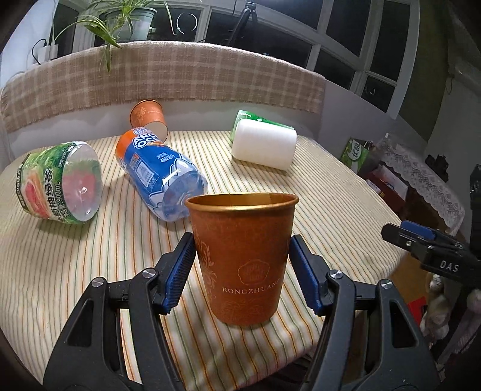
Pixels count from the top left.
**Question:** The white cylinder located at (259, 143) narrower than 0.1 metres? True or false?
**Answer:** True.

**Question:** is the copper-coloured metal cup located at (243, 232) down or up from the white cylinder in the frame
**Answer:** Down.

**Question:** Is the copper-coloured metal cup at a smaller or larger distance from the camera than the white cylinder? Say closer or farther.
**Answer:** Closer.

